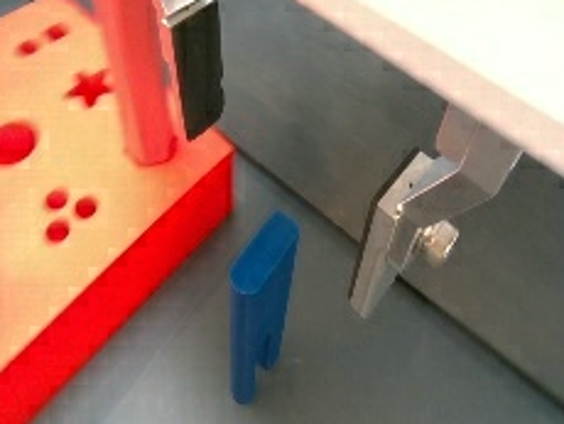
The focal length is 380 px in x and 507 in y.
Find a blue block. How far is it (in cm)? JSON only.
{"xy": [261, 278], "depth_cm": 16.6}
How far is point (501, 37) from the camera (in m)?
0.071
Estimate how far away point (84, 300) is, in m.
0.221
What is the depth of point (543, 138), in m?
0.070
